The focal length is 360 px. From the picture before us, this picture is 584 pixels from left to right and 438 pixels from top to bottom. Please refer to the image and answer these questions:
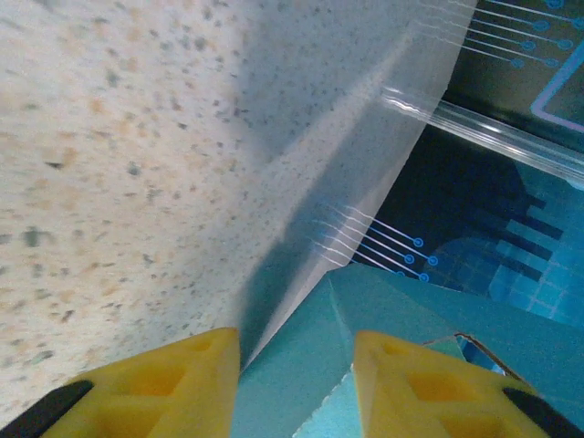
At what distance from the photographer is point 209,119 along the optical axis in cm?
10.4

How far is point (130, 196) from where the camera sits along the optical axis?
9.1 centimetres

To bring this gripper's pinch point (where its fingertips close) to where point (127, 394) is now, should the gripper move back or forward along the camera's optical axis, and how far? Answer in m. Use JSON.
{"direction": "back", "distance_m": 0.029}

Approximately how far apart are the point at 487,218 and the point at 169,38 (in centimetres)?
71.3

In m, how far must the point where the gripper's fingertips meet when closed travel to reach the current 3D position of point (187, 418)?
0.042

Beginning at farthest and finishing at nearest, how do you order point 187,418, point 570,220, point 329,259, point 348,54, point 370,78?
point 570,220 > point 329,259 > point 370,78 > point 348,54 > point 187,418

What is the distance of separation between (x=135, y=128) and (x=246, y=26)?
0.143 ft

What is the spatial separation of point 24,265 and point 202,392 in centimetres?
4.7

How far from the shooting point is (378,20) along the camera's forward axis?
0.185 metres

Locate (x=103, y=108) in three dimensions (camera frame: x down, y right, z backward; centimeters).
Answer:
(-2.3, -3.9, -7.3)

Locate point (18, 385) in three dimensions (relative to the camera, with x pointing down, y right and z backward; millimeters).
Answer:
(42, -69, -89)

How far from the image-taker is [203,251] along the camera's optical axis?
0.140 m

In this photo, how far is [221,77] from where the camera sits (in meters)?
0.100

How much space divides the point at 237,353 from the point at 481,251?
67.5 centimetres

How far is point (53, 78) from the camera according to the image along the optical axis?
6.1 cm

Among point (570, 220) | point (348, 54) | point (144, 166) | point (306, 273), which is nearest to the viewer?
point (144, 166)

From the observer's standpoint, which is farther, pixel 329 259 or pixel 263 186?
pixel 329 259

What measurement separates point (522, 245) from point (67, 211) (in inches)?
29.20

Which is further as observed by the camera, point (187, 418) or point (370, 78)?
point (370, 78)

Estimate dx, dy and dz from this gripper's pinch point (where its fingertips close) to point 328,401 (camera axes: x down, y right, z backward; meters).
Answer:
(0.038, 0.013, -0.047)

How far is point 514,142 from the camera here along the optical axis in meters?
0.668

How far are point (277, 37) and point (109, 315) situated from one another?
4.00 inches

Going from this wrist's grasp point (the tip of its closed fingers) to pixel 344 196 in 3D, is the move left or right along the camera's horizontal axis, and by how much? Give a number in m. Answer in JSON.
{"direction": "right", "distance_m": 0.046}

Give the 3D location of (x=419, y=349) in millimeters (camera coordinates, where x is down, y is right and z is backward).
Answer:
(29, 28, -77)

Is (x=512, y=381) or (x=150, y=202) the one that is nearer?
(x=512, y=381)

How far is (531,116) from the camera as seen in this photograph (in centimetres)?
61.9

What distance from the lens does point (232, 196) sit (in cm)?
13.9
